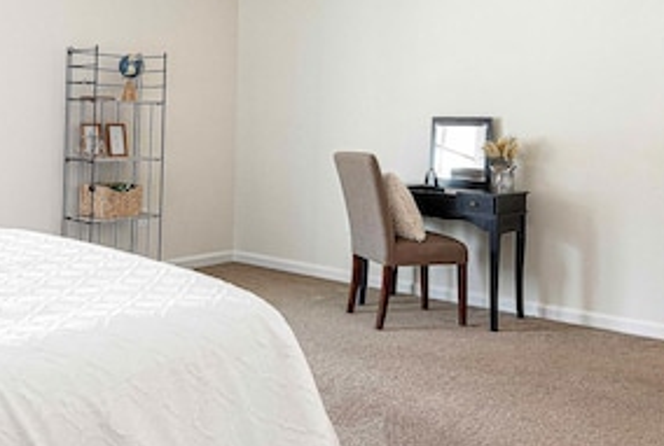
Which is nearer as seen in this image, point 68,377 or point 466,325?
point 68,377

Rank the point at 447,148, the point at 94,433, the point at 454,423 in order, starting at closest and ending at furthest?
the point at 94,433 → the point at 454,423 → the point at 447,148

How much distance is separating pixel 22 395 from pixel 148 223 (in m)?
4.29

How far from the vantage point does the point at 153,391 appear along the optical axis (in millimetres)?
1529

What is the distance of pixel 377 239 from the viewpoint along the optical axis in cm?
445

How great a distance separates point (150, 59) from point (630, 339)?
3.42m

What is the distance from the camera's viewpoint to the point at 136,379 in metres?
1.51

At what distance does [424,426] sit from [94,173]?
111 inches

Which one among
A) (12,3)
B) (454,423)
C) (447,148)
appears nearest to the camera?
(454,423)

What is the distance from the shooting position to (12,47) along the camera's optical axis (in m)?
4.45

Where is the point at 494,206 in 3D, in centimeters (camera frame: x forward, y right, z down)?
(458, 88, -11)

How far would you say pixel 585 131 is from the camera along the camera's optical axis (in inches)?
190

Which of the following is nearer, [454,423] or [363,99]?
[454,423]

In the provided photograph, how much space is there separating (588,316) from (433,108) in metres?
1.56

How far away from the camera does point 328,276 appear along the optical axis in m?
5.86

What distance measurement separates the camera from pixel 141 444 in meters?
1.47

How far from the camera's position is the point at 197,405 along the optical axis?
1.61 metres

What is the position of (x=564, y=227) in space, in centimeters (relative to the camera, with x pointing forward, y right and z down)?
(494, 134, 0)

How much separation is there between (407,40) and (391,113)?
504 mm

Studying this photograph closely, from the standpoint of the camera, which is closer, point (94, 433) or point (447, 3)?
point (94, 433)

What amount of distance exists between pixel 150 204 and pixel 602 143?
2934mm

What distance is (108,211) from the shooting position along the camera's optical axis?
4843 millimetres

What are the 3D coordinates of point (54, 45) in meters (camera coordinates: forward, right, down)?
(4.70, -1.74, -1.11)
